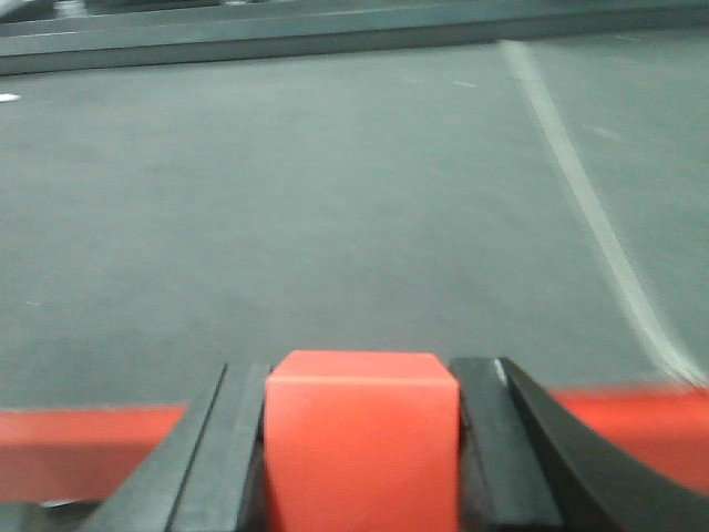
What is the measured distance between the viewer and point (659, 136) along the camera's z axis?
2.394 feet

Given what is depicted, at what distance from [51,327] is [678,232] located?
64.4 cm

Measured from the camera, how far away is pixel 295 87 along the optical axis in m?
1.038

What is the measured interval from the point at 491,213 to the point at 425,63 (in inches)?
20.53

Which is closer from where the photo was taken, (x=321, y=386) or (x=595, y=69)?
(x=321, y=386)

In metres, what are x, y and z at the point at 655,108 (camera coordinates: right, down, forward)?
(0.425, -0.193, 0.781)

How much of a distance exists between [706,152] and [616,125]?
0.121 m

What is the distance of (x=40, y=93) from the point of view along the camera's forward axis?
113.7 centimetres

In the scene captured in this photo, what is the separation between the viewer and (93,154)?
2.923 ft

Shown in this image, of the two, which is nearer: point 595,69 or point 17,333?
point 17,333

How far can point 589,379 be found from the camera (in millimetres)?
407

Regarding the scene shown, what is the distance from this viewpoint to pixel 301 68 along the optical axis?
3.653 ft

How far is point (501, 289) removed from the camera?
0.530 metres

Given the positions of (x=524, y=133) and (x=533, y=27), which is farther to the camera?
(x=533, y=27)

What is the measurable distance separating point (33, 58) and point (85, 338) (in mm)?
907

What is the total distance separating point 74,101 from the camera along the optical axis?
108.4 cm

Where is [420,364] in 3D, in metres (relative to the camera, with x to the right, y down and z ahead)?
(0.013, 0.023, 0.106)

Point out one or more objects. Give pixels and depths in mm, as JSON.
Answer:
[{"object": "red magnetic block", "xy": [362, 444], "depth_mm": 94}]
